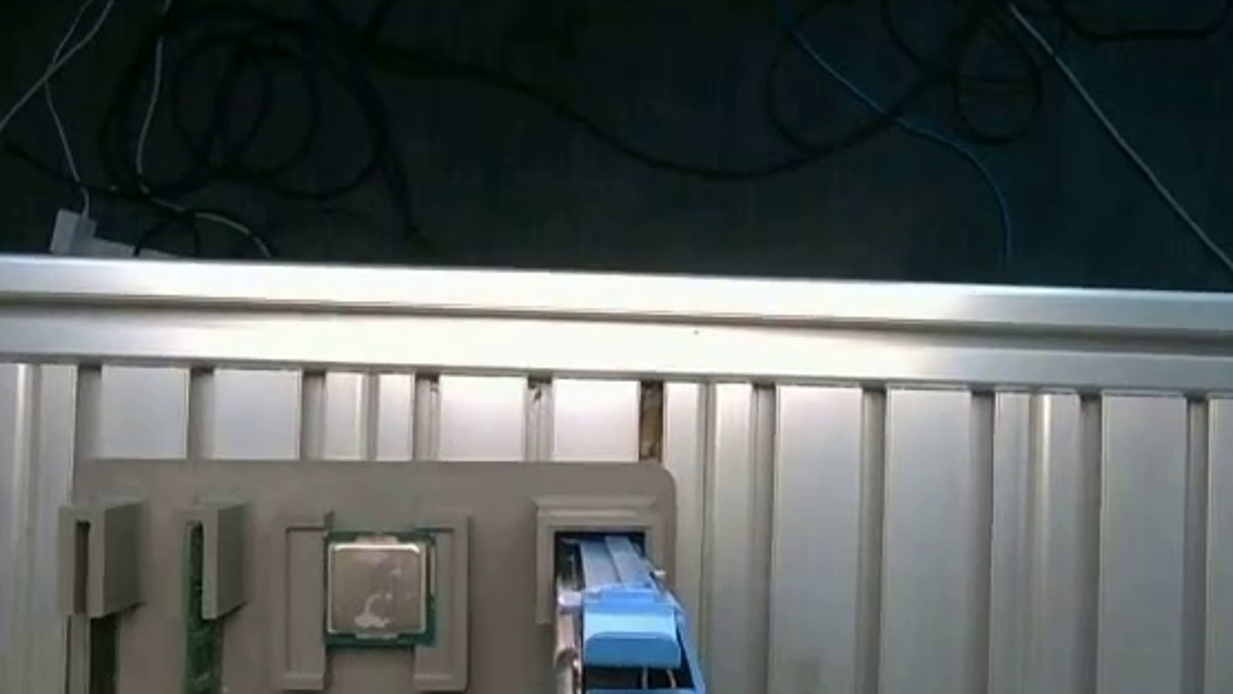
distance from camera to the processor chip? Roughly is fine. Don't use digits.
two hundred eighty-seven millimetres
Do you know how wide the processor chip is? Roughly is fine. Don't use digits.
thirty-four millimetres
